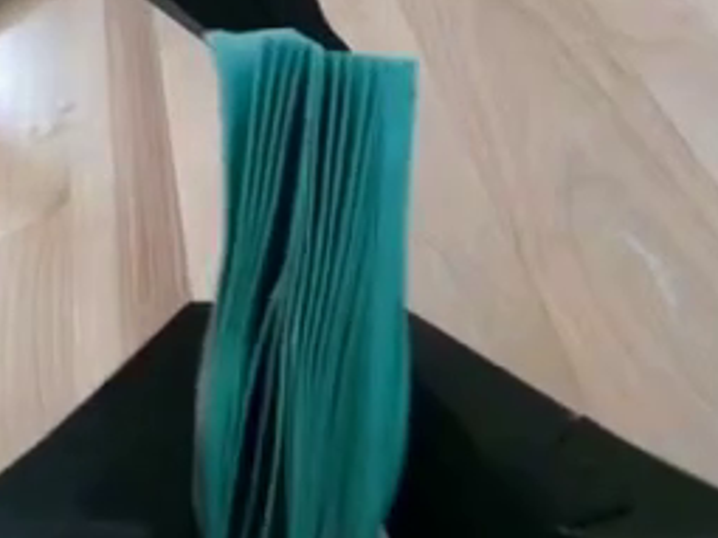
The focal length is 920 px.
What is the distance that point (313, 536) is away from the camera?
0.273 feet

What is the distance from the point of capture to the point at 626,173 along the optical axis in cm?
23.7

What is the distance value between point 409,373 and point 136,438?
28mm

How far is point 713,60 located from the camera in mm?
242

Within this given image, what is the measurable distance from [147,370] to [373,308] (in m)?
0.021

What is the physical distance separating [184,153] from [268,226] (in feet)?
0.791

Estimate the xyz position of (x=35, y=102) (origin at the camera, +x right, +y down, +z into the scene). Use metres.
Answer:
(-0.142, -0.072, 0.378)

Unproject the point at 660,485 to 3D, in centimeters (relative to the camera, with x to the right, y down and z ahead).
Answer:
(2.0, 1.5, 6.8)

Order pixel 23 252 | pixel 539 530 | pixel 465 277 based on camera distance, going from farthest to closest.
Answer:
pixel 23 252 → pixel 465 277 → pixel 539 530

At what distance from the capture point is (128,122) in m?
0.340

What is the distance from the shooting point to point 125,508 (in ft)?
0.195

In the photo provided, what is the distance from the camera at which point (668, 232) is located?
225 millimetres

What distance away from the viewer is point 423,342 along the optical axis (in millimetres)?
96

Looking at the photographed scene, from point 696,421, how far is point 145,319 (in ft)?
0.519

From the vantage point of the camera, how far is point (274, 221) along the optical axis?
8.4 cm

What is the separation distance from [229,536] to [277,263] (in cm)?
2.5

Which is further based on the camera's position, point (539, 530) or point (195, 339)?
point (195, 339)

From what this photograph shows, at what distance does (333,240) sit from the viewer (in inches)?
3.30

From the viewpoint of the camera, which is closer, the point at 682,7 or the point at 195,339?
the point at 195,339

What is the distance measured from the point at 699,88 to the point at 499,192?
54 mm

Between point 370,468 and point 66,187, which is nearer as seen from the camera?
point 370,468

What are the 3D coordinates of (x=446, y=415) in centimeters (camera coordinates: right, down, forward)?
(0.7, 1.2, 8.1)

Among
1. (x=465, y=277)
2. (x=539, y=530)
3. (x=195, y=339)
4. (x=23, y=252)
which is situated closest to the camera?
(x=539, y=530)
